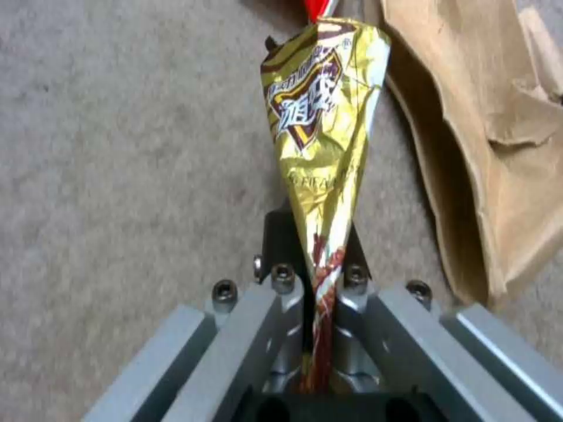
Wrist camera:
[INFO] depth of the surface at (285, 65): 0.121 metres
